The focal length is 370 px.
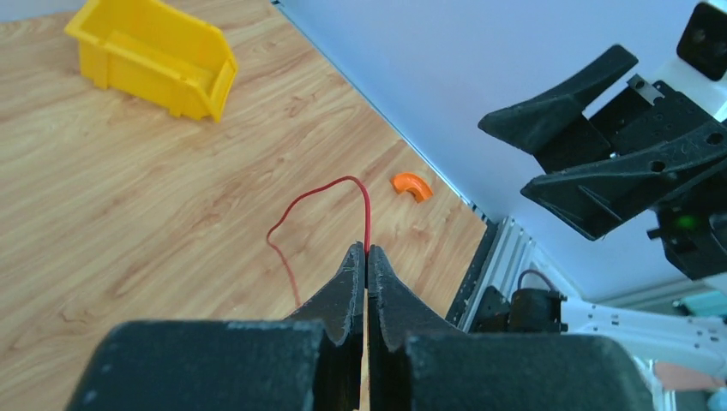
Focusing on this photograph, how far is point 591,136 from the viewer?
0.287 meters

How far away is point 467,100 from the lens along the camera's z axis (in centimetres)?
73.9

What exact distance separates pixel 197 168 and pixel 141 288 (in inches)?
6.81

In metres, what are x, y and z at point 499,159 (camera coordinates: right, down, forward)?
(0.272, -0.104, 0.779)

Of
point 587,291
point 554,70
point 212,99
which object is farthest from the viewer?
point 587,291

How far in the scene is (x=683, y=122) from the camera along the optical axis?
0.797 feet

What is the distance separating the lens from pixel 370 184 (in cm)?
65.8

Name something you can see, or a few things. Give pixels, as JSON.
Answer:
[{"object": "thin red wire", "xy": [368, 218]}]

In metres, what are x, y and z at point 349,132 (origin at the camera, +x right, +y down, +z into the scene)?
(-0.039, -0.142, 0.688)

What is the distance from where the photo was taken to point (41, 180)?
39.6 centimetres

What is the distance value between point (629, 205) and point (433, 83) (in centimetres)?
56.8

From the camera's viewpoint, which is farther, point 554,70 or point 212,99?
point 554,70

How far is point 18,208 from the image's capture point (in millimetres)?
375

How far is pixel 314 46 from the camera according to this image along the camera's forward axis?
0.748 metres

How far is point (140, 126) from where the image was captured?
18.93 inches

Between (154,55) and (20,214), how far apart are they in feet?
0.940

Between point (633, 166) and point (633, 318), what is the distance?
1.177 ft

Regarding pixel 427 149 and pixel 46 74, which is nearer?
pixel 46 74
